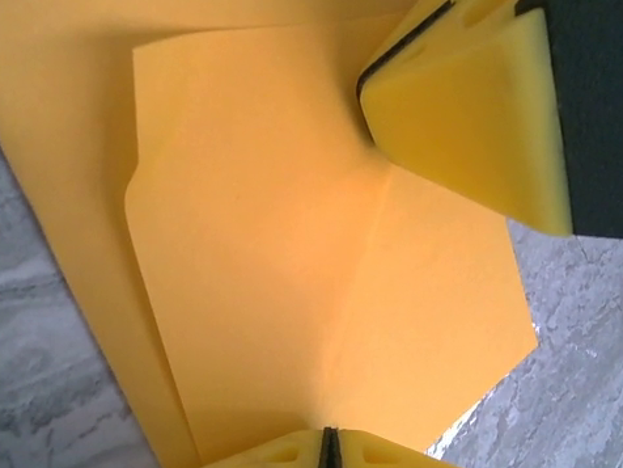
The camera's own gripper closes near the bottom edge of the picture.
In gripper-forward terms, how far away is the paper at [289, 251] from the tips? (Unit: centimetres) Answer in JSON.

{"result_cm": 1.5}

